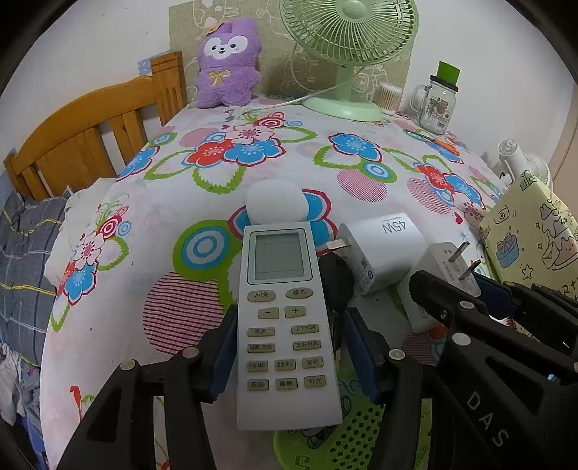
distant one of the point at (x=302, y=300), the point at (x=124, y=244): the point at (x=124, y=244)
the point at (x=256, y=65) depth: 0.372 m
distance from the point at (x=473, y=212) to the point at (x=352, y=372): 0.253 m
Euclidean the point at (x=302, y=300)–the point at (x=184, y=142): 0.279 m
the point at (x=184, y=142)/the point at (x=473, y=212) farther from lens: the point at (x=184, y=142)
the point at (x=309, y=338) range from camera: 0.094 m
